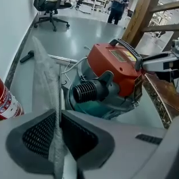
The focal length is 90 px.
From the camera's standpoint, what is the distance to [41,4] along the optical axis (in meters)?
0.69

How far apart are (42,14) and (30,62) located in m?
1.41

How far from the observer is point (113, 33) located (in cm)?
188.0

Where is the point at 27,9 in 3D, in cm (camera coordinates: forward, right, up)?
(60.8, -73.1, 104.1)

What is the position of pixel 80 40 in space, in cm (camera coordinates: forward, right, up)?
(116.4, -9.0, 72.3)

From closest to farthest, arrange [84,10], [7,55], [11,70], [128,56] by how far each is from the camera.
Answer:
[128,56]
[7,55]
[11,70]
[84,10]

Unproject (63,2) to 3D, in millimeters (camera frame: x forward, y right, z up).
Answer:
(843, -269, 1283)

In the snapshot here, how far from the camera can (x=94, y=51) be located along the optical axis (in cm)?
28.4

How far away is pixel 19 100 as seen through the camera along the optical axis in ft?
1.47

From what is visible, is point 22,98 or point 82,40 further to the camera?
point 82,40

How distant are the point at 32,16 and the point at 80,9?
4149 mm

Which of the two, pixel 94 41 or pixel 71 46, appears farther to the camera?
pixel 94 41

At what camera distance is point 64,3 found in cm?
85.6

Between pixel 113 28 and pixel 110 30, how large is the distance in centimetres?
47.6

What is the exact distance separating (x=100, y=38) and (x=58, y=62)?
1102 millimetres

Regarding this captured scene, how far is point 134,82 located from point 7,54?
736 mm

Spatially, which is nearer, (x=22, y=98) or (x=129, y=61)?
(x=129, y=61)

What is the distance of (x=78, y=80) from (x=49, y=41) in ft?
3.10

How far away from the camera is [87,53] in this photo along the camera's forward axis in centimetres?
102.2

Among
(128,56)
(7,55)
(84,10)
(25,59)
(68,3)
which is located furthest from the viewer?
(84,10)

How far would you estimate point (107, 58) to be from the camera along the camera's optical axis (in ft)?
0.83

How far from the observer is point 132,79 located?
0.27 metres

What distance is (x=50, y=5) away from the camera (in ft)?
2.55
